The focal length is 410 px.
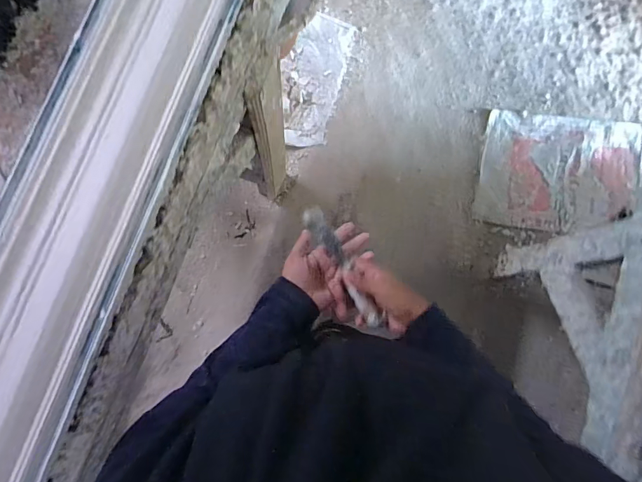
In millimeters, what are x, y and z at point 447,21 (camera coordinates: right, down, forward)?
(490, -853, 1599)

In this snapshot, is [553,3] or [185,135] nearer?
[185,135]

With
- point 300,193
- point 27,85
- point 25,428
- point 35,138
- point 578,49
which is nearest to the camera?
point 25,428

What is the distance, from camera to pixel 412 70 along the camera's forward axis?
1.55 meters

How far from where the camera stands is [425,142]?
59.36 inches

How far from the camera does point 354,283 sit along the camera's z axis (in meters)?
0.52

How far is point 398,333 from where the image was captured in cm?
52.3

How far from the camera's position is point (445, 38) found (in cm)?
158.8

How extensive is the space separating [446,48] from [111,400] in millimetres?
1597

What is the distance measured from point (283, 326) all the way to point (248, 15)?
1.656 feet

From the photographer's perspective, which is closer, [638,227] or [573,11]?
[638,227]

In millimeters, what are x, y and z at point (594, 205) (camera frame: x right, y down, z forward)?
(993, -128, 1499)

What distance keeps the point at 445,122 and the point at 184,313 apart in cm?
116.3

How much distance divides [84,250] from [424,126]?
126.8 centimetres

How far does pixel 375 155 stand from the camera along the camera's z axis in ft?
4.86

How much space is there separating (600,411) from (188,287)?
3.872ft

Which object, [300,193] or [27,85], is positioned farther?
[300,193]

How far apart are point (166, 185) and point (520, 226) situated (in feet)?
4.24

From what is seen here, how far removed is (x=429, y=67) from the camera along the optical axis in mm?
1567

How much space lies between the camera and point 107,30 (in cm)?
60.7

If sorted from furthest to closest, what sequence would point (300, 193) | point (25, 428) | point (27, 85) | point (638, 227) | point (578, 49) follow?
point (578, 49) → point (300, 193) → point (638, 227) → point (27, 85) → point (25, 428)

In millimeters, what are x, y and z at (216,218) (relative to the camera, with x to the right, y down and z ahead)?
(-360, -78, 1420)

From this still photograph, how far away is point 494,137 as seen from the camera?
153.7cm
